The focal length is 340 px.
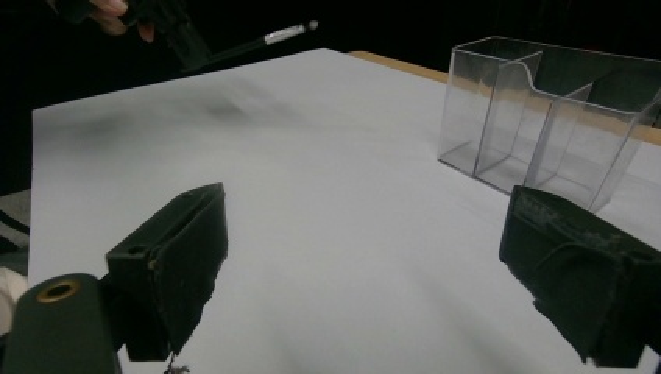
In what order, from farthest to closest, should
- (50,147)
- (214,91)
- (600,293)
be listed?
(214,91), (50,147), (600,293)

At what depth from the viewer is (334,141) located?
364 millimetres

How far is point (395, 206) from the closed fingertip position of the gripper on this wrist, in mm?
163

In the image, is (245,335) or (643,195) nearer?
(245,335)

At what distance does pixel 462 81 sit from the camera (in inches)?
10.54

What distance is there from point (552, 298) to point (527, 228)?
0.016m

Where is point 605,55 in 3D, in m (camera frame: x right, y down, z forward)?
(0.195, -0.093, 0.238)

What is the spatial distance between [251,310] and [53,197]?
236 mm

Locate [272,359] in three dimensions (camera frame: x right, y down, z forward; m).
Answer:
(-0.030, 0.088, 0.173)

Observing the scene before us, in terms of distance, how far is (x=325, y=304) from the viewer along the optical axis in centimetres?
19.8

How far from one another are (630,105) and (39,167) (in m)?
0.521

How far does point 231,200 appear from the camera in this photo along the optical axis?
285 millimetres

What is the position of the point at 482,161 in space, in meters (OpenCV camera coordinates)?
(0.127, -0.021, 0.281)

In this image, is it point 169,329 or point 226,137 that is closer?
point 169,329

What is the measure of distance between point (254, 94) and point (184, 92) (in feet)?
0.368

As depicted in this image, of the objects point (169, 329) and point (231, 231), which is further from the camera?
point (231, 231)

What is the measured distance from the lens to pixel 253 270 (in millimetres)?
222

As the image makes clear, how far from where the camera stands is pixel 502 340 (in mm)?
175

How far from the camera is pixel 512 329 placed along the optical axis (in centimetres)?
17.9

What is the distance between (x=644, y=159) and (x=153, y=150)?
480mm

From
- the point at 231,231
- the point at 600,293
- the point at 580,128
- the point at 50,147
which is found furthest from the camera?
the point at 50,147

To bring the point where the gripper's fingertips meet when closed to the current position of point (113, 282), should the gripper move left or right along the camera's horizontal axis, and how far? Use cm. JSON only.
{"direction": "left", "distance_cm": 5.0}

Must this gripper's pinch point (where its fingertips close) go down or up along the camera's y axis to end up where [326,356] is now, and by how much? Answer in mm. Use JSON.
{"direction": "down", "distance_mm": 80}

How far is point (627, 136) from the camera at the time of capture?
0.198 m

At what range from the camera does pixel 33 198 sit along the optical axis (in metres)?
0.299

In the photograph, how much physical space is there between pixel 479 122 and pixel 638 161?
0.554 ft

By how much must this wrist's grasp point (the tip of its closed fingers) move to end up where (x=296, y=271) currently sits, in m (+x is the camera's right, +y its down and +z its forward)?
(-0.030, 0.049, 0.107)
